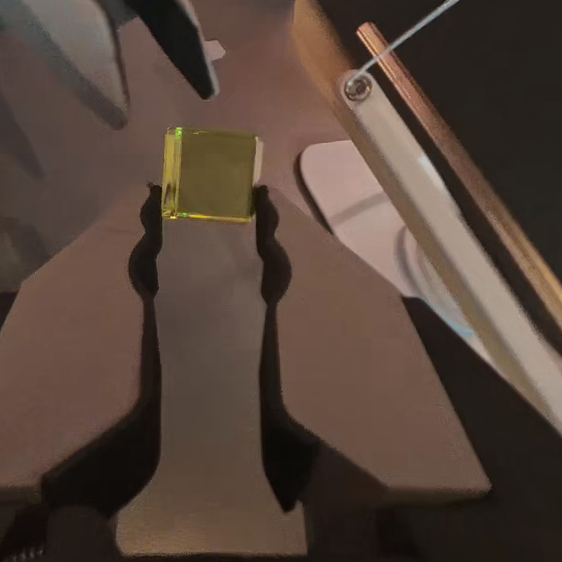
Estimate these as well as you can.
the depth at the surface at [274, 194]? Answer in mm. 126 millimeters
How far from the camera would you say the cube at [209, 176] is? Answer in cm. 13.4 centimeters
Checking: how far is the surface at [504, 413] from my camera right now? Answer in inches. 3.1 inches
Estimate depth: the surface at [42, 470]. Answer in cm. 6.3 centimeters
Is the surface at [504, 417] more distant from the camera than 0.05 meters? yes
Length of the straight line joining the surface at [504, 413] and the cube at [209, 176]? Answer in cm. 8.7 centimeters
